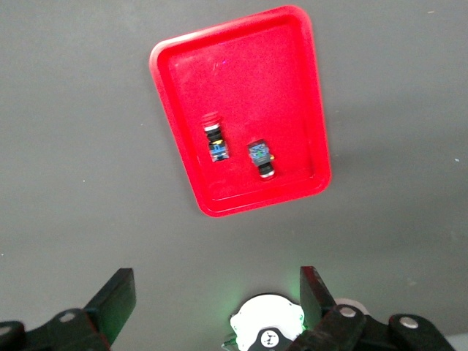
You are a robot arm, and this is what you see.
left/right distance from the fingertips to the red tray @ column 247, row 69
1.2 inches to the right.

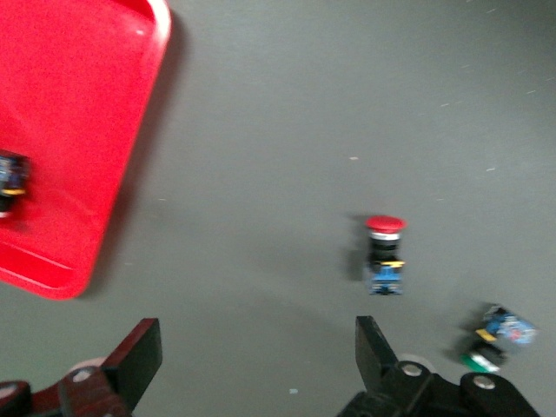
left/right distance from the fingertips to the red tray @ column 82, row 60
7.5 inches to the left.

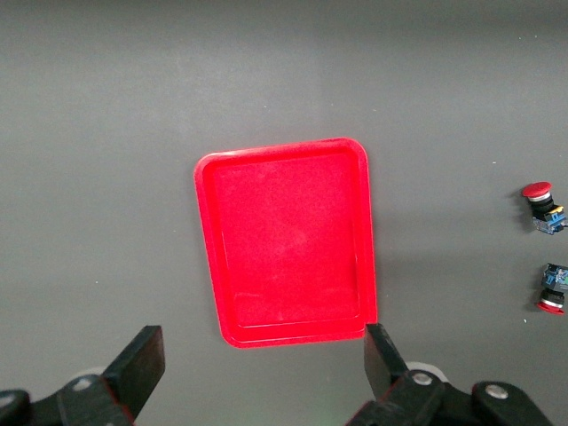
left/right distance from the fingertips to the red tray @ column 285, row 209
0.3 inches to the right.

